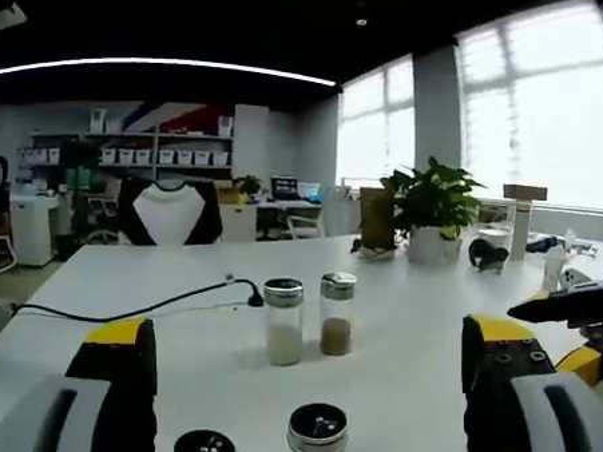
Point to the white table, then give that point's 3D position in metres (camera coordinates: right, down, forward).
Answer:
[409, 415], at (0.123, 0.227, 0.259)

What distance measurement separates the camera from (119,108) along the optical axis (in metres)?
4.080

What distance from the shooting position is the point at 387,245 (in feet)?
3.660

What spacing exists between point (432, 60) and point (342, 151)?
2107mm

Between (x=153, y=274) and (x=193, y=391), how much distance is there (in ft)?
1.582

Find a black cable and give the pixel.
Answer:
(122, 317)

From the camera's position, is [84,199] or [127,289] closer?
[127,289]

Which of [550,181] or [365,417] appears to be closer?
[365,417]

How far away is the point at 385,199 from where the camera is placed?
104.4 cm

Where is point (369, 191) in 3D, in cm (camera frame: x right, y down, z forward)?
(29.2, -14.4, 117.7)

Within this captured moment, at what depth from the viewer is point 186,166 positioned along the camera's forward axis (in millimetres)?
4588

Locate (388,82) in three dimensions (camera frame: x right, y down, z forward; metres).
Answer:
(1.138, -1.863, 3.212)

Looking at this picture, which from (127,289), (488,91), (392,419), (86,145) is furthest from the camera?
(86,145)

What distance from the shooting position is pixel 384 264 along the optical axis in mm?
913

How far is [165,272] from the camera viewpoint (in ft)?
2.368

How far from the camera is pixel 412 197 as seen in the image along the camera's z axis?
36.04 inches

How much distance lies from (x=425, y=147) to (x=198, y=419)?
306.2 cm

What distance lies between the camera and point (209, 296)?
1.978 ft

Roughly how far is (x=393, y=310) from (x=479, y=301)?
0.739ft
